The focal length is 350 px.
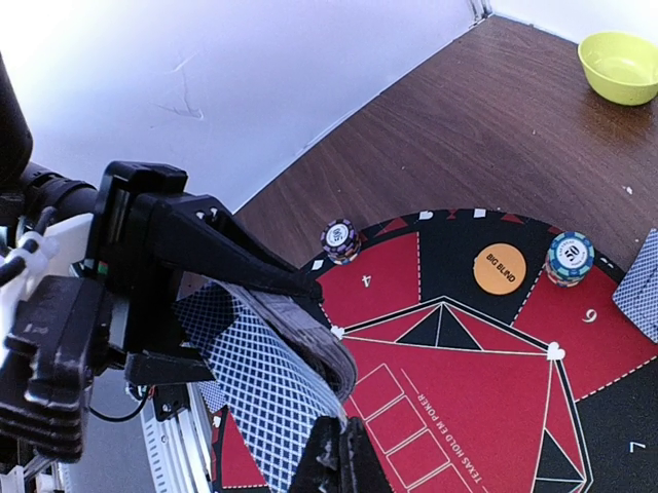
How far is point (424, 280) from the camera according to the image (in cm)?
32.6

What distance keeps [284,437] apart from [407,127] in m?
0.41

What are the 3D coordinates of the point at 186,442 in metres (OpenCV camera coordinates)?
(-0.189, 0.255, 0.372)

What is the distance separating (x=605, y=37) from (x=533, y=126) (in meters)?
0.17

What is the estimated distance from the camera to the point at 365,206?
406mm

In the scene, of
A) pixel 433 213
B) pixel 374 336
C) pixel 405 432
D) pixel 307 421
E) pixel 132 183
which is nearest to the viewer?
pixel 307 421

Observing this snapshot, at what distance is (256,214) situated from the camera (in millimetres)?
500

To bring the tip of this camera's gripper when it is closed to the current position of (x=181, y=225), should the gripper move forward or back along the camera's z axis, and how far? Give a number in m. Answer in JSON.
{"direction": "forward", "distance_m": 0.031}

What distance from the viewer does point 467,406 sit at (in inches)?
9.95

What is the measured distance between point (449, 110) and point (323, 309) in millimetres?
293

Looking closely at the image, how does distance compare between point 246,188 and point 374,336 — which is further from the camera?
point 246,188

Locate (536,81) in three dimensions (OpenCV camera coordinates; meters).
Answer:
(0.260, -0.208, 0.365)

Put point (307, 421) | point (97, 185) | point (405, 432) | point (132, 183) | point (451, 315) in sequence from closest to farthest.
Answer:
1. point (307, 421)
2. point (132, 183)
3. point (405, 432)
4. point (451, 315)
5. point (97, 185)

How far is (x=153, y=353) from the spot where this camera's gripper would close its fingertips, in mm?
88

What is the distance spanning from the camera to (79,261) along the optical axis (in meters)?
0.12

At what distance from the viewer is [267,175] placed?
1.866 ft

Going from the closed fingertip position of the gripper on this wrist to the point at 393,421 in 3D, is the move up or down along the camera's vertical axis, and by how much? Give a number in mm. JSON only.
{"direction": "down", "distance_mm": 101}

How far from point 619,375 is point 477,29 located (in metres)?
0.53

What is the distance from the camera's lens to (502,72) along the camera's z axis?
0.40 metres

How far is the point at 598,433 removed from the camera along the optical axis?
0.19 meters

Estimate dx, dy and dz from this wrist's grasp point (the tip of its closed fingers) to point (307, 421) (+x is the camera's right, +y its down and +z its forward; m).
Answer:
(-0.010, 0.000, 0.006)

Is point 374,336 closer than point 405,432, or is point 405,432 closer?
point 405,432

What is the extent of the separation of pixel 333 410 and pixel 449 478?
8.57 inches

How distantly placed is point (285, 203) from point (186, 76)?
236 mm

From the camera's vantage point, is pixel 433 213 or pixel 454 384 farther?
pixel 433 213

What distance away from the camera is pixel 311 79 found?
1.656 ft

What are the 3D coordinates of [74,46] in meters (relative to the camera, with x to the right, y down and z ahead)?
(-0.345, -0.262, 0.324)
